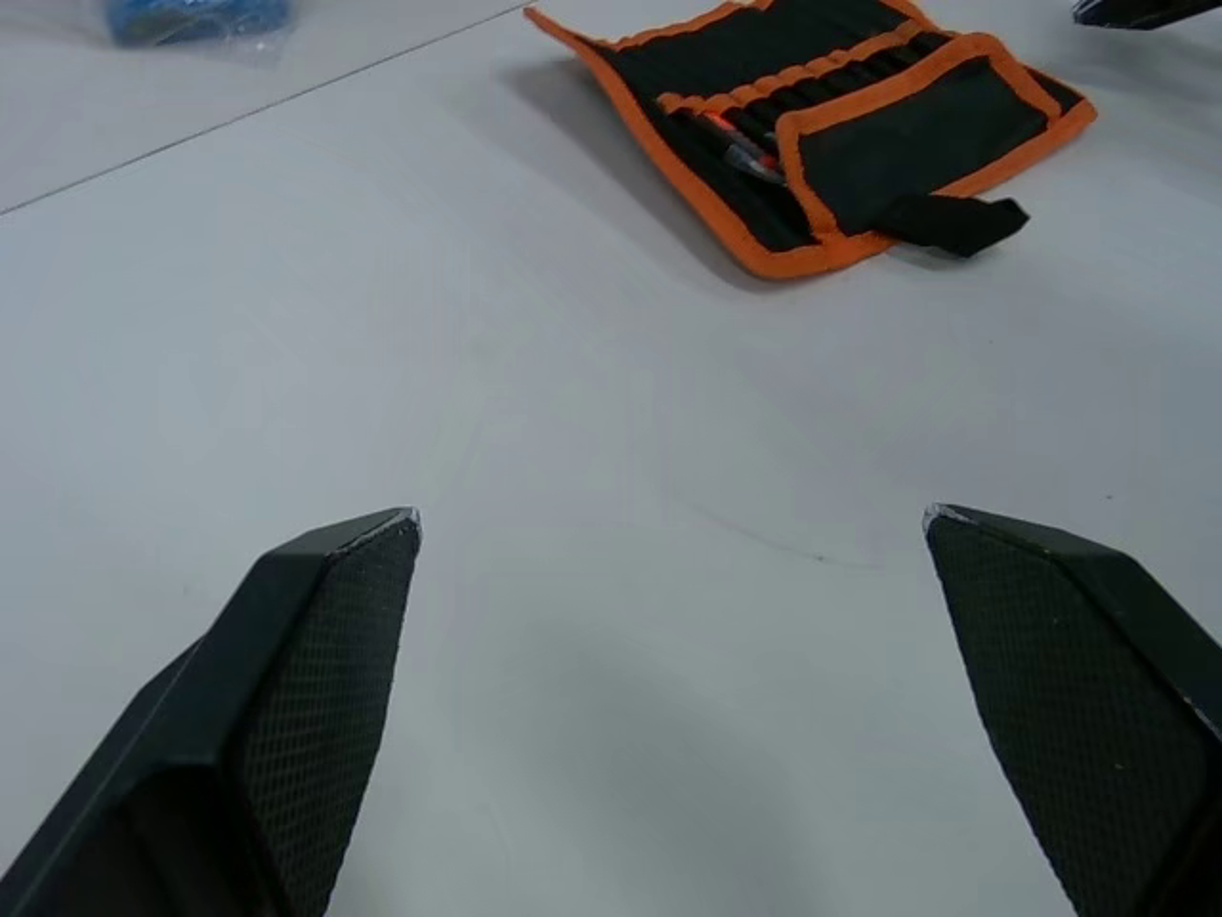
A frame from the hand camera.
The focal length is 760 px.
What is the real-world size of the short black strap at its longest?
~48mm.
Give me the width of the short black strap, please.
~19mm.
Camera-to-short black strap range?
~258mm.
